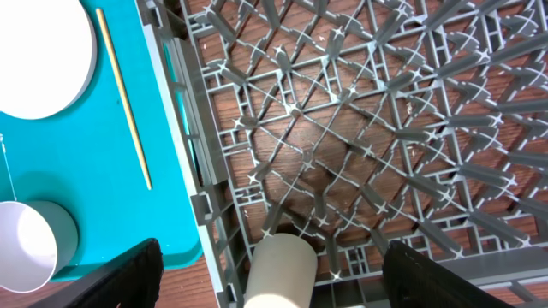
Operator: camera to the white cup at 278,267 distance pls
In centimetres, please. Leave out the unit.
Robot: 27.2
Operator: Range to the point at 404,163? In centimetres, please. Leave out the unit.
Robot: 31.1
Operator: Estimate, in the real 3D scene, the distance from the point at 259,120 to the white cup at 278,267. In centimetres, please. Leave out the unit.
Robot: 16.3
